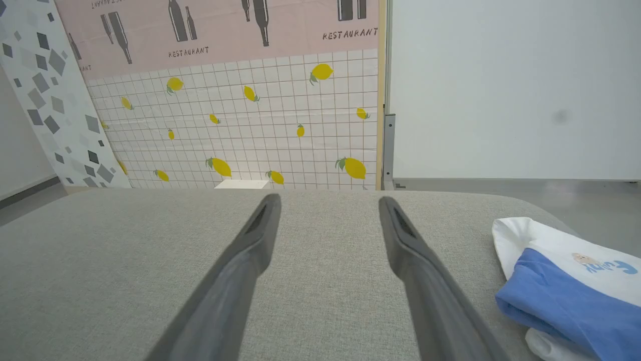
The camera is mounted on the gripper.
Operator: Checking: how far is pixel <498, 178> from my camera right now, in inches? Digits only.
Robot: 41
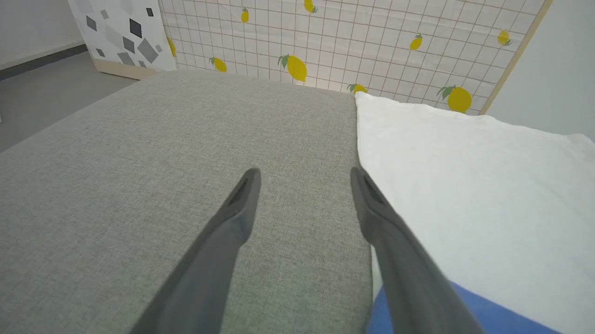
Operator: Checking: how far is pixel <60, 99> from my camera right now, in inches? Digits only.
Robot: 40
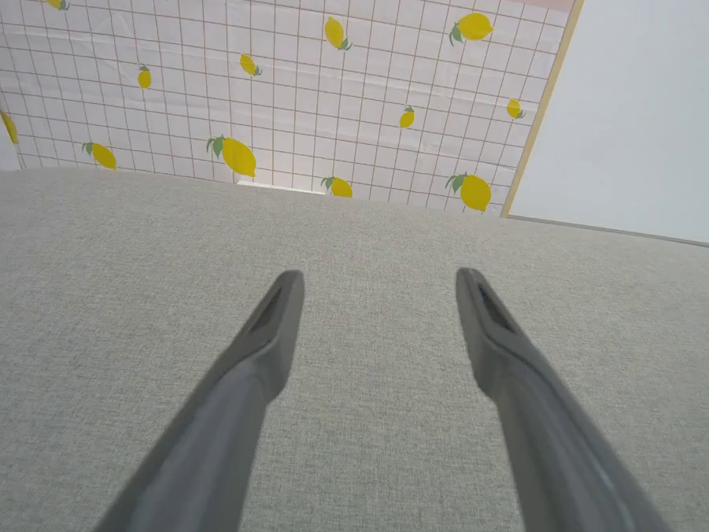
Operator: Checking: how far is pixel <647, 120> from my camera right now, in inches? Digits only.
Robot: 39
